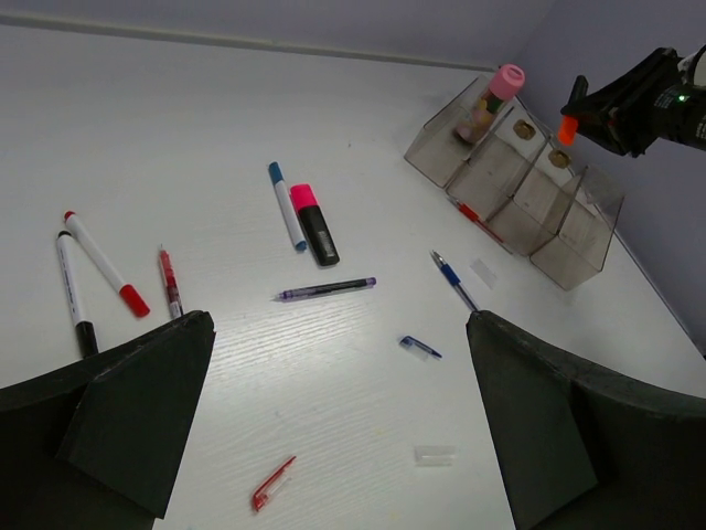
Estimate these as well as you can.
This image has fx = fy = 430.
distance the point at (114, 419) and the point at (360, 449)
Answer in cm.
Best guess: 33.8 cm.
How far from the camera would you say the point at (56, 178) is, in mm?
That's 413 mm.
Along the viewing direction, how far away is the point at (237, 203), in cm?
I'd estimate 48.0 cm.
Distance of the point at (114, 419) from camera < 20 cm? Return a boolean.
True
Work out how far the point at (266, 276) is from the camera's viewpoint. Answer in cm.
The depth is 44.8 cm.
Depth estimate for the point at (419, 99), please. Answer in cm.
Its depth is about 73.3 cm.
